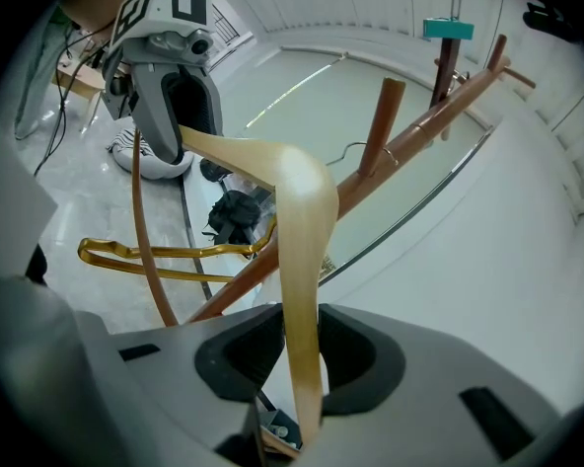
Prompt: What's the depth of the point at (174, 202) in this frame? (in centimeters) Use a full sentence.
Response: Seen from the camera, the point at (174, 202) lies at a depth of 136.5 centimetres.

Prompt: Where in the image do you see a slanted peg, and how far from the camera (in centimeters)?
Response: (382, 122), 9.5 centimetres

